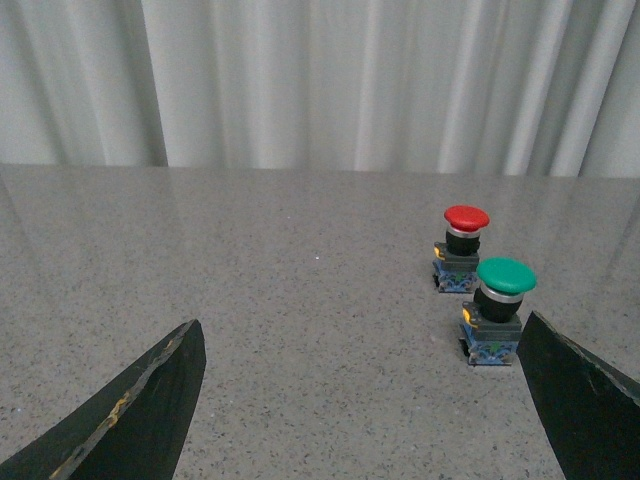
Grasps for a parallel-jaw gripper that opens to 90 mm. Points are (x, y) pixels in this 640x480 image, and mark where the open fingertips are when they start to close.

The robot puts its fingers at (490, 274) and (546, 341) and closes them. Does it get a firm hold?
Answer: Yes

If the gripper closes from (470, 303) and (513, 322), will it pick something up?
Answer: No

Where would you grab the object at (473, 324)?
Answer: [[457, 304], [536, 305]]

